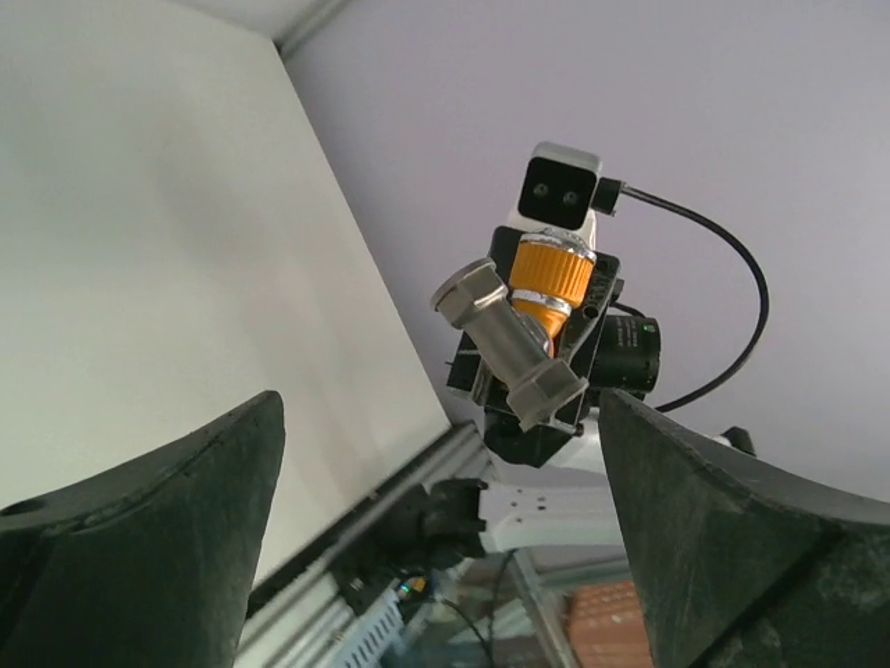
Operator: Pulled directly away from the camera, would the fitting lead the way ahead of the tap?
Robot: no
Operator: Is the tap in the direction the gripper goes when it moves left in the camera image?
Robot: no
Operator: In a depth image where larger numbers mean farther from the camera, which would have the larger value, the fitting or the tap?
Robot: the tap
